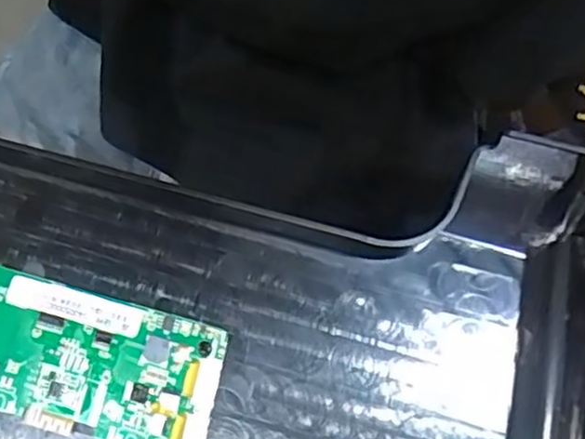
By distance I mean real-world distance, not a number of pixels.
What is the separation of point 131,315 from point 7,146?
0.275 feet

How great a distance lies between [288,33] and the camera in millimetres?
384

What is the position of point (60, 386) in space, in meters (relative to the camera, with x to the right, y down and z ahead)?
(-0.081, 0.058, 0.230)

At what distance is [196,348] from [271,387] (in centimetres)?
3.0

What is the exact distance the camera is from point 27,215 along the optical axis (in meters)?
0.25

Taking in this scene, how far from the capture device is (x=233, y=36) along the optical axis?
39.5 cm

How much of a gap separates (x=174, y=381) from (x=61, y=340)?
0.04 metres

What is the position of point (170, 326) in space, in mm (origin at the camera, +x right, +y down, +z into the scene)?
(-45, 39, 244)

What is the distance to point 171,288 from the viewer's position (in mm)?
253

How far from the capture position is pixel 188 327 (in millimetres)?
245

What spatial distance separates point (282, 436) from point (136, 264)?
80 millimetres

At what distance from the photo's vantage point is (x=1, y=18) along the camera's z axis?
1.10m

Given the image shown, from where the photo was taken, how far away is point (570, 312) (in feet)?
0.86

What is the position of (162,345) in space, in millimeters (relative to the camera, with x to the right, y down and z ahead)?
(-47, 45, 241)

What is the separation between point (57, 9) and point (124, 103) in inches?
4.58

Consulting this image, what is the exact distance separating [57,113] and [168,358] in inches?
12.00

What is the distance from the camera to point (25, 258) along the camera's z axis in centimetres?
24.4

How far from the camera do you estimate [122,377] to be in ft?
0.78
